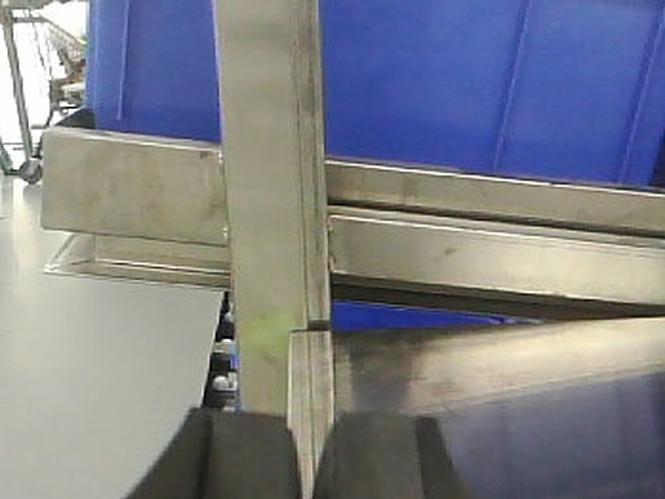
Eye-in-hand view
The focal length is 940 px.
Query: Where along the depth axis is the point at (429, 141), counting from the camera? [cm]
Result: 73
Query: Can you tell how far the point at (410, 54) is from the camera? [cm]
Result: 70
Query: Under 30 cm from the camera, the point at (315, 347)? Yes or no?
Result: No.
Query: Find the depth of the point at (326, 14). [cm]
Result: 68
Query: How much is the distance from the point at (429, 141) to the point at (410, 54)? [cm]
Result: 7
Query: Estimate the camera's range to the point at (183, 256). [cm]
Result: 65
